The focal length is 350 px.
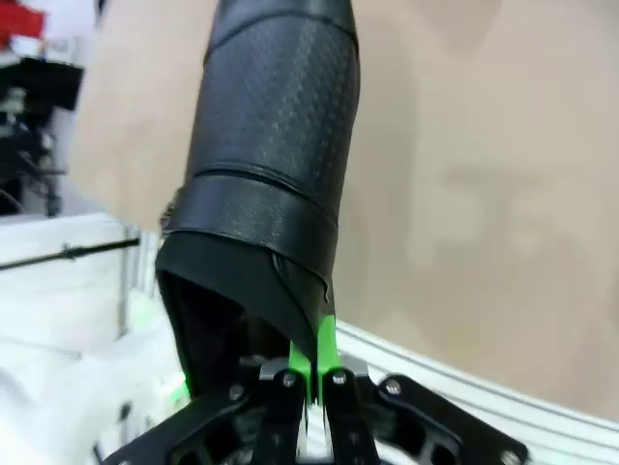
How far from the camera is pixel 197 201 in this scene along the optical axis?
0.111 metres

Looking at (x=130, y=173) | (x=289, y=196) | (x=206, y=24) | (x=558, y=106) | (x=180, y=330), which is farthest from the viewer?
(x=130, y=173)

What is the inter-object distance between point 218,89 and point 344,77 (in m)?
0.048

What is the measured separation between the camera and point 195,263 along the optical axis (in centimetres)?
10.5

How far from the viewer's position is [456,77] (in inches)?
9.60

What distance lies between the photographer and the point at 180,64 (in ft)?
1.153

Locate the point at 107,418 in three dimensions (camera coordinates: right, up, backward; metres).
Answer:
(-0.289, -0.258, -0.402)

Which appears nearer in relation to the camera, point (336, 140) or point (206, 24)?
point (336, 140)

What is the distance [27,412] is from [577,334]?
0.609 m

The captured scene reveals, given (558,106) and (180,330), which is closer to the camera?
(180,330)

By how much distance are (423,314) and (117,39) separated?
0.523 metres

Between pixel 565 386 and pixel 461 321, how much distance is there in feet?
0.404

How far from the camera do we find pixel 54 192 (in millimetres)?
2239

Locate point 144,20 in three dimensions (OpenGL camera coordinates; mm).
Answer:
(-219, 291, -370)

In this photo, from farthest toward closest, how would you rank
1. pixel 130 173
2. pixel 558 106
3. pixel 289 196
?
pixel 130 173
pixel 558 106
pixel 289 196

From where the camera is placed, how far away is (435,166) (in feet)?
0.859

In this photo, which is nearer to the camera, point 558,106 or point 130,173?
point 558,106

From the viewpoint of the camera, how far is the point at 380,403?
0.321 feet

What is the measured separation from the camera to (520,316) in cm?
24.6

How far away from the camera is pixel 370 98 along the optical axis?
0.275 metres

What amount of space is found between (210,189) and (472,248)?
22.0 cm

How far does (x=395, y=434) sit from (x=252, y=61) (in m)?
0.135

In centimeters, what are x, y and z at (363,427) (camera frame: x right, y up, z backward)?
(1.4, -4.9, -8.1)
